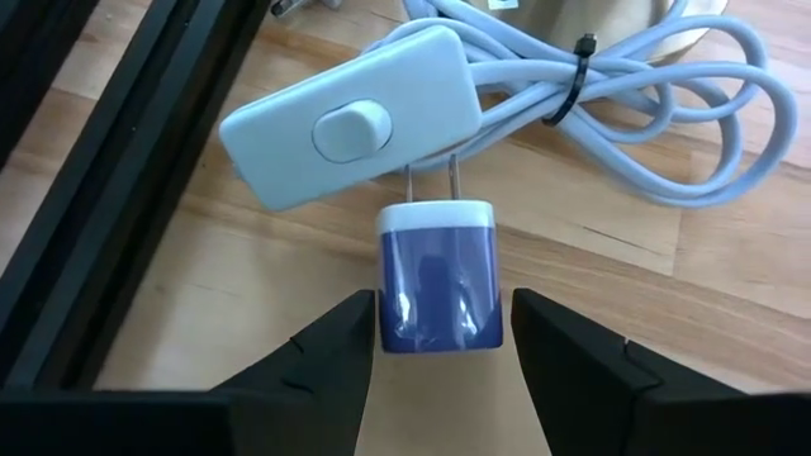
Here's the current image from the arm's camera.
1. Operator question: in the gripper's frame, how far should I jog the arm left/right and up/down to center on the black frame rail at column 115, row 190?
left by 0.086 metres; up by 0.029 metres
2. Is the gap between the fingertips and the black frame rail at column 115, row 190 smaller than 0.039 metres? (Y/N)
N
